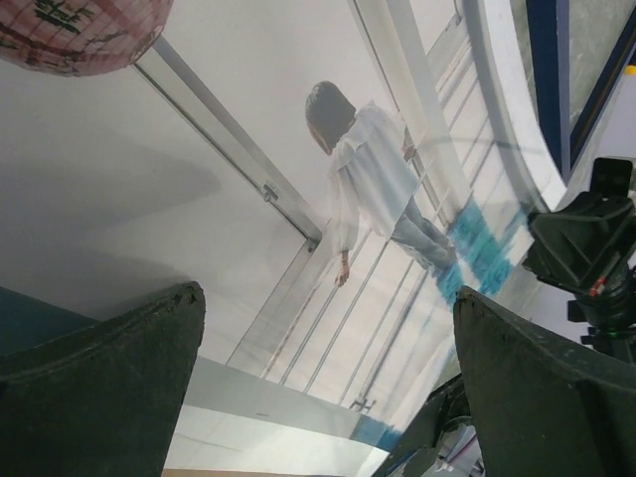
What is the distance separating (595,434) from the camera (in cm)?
6.1

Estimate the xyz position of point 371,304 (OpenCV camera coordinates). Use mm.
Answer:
(32, 39, 251)

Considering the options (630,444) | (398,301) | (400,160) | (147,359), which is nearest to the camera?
(630,444)

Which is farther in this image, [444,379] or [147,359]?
[444,379]

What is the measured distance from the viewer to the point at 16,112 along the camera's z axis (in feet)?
0.33

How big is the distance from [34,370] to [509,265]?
369 mm

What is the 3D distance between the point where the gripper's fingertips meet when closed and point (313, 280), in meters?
0.05

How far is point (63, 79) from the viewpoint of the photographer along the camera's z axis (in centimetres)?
10.3

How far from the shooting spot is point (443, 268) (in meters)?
0.31

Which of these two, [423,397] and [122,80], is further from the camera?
[423,397]

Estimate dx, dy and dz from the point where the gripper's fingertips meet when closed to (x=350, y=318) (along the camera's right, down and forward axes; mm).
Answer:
(15, 26, 90)

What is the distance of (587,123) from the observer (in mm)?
481

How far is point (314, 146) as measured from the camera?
171mm

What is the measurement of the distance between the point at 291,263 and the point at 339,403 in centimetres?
12.5

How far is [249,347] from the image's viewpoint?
18.6cm

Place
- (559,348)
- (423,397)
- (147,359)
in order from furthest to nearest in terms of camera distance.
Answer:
(423,397), (147,359), (559,348)

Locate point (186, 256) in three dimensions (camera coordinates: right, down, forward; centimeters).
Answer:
(-4.4, 0.6, 14.6)

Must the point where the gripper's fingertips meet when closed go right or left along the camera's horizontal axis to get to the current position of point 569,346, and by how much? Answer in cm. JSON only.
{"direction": "right", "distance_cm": 5.1}

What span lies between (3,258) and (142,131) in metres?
0.05

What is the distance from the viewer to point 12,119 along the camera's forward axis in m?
0.10

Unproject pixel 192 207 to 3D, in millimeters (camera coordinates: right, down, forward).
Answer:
(-40, -10, 141)

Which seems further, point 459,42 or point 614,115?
point 614,115

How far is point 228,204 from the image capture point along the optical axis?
15.1 cm

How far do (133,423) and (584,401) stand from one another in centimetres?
9.5

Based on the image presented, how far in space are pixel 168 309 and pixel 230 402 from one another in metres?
0.09

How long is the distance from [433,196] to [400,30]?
10.6cm

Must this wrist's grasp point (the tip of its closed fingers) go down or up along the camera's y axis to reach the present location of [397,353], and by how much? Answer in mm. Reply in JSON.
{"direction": "down", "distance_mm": 64}
